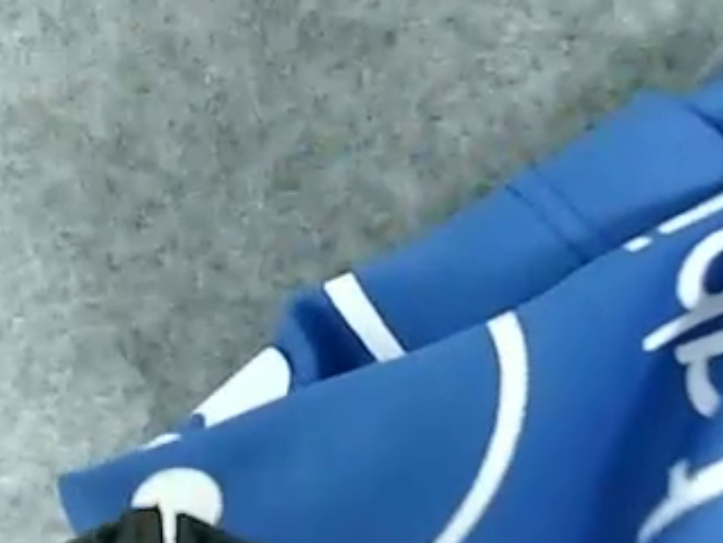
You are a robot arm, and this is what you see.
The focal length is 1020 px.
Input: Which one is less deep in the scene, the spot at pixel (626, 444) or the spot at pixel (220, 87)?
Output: the spot at pixel (626, 444)
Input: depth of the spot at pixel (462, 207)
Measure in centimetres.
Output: 17.2 cm
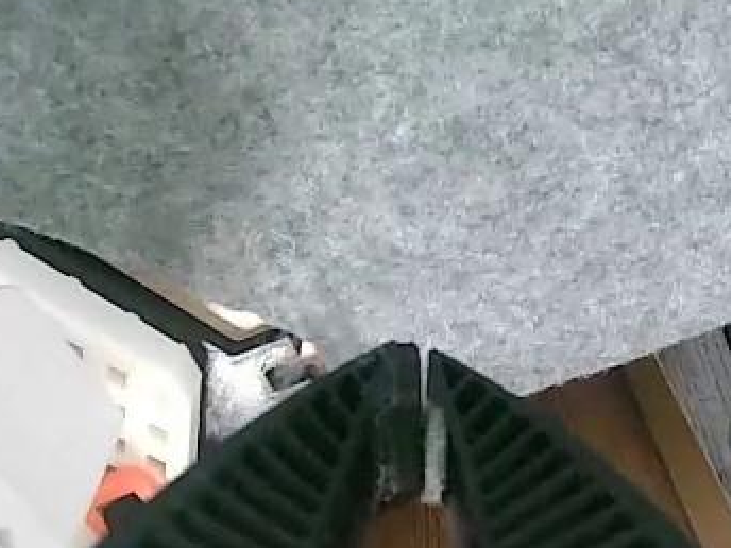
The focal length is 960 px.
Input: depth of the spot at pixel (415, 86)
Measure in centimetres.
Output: 21.1 cm
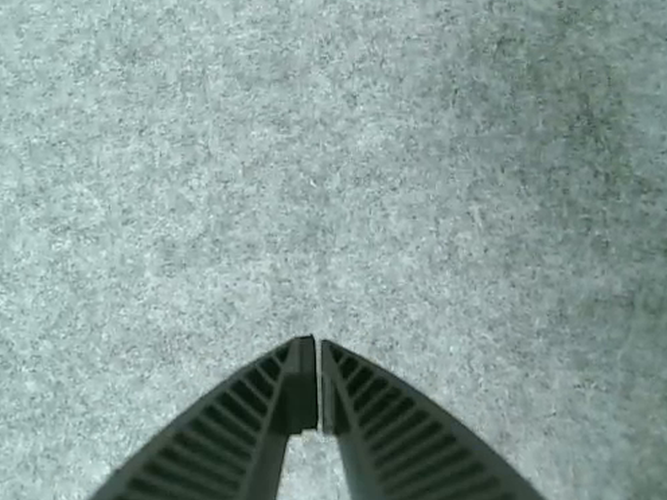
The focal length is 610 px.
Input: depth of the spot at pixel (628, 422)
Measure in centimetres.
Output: 26.1 cm
